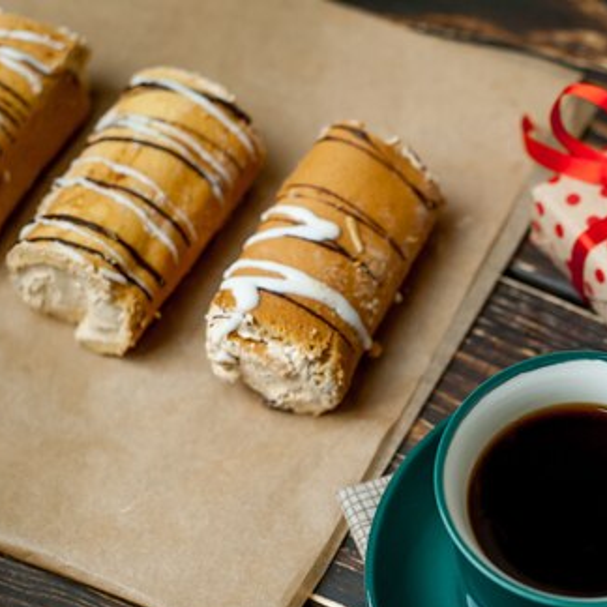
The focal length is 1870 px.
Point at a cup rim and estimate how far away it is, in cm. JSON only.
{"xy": [557, 598], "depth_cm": 54.6}
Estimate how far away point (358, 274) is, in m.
0.695
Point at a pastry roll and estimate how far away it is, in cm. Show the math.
Pixel: (323, 268)
Endpoints: (255, 388), (394, 141)
Size in pixels = sqrt((394 - 255)^2 + (388 - 141)^2) = 283 px
Actual size ≈ 10.5 cm
Distance = focal length * actual size / size in pixels = 1870 * 10.5 / 283 = 69.4 cm
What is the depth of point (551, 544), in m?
0.575
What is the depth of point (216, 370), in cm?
69.3
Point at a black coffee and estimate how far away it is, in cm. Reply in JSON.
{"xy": [583, 501], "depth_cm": 58.1}
